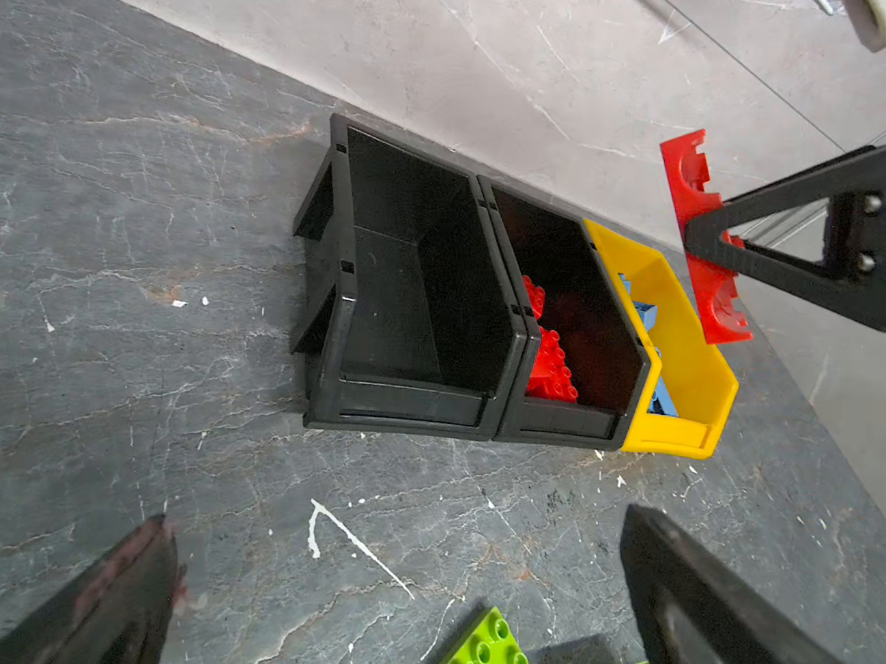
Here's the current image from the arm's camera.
Advance the TCP 8 inches along its approach direction: would it remain short of the yellow bin @ (695, 370)? Return a boolean.
True

Does the yellow bin @ (695, 370) sit on the left-hand side of the gripper in this picture? Return a boolean.
False

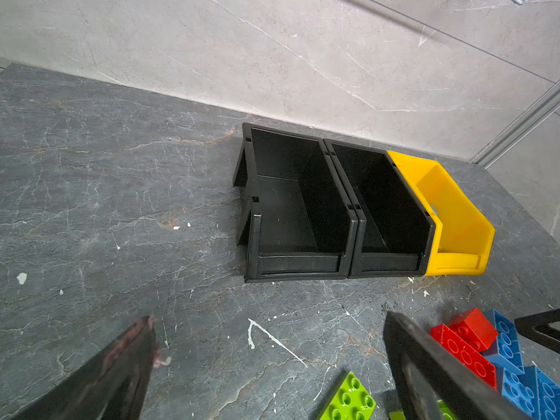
Advance the TCP 0.8 inches along its approach direction: would it remain short of the green brick @ (351, 404)? Return a boolean.
True

Does the blue brick @ (516, 392) sit on the left-hand side of the gripper in this picture? Return a boolean.
False

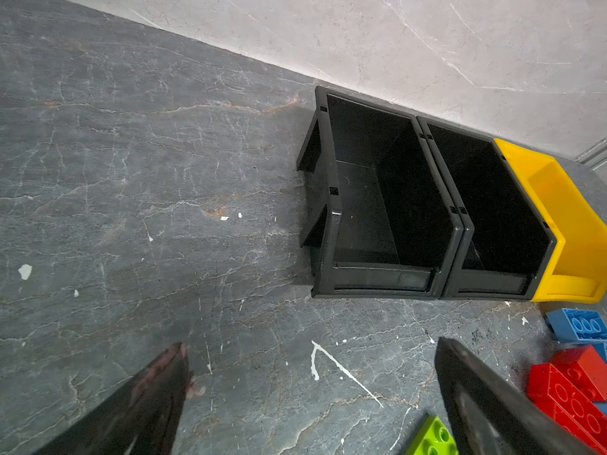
Advance the TCP 10 inches along its approach direction: would it remain short of the blue lego @ (580, 327)? Return a boolean.
False

Does the blue lego @ (580, 327) sit on the left-hand side of the gripper in this picture? Return a boolean.
False

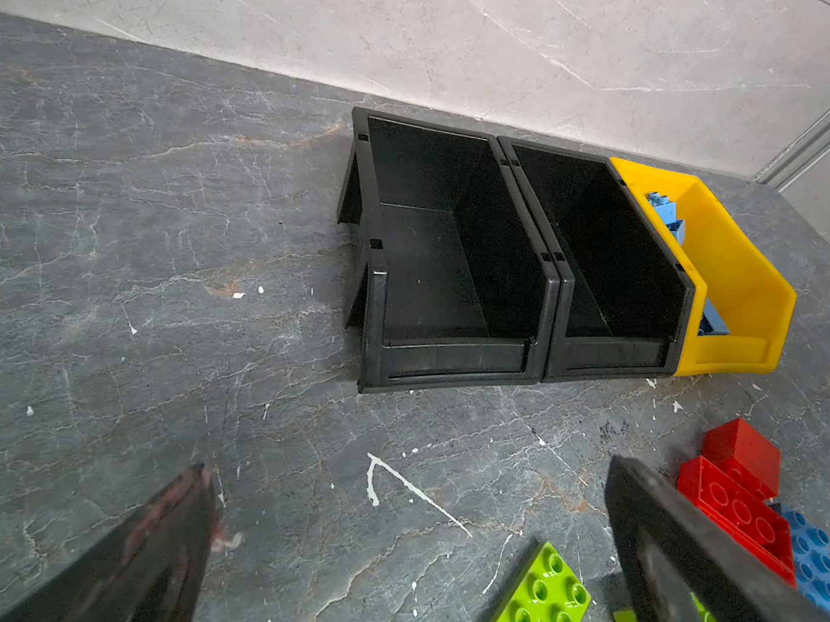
Advance the TCP 1.6 inches along its approach direction: would it remain short of the blue lego @ (809, 538)? Return a boolean.
True

Does the blue lego @ (809, 538) sit on the left-hand side of the gripper in this picture? Return a boolean.
False

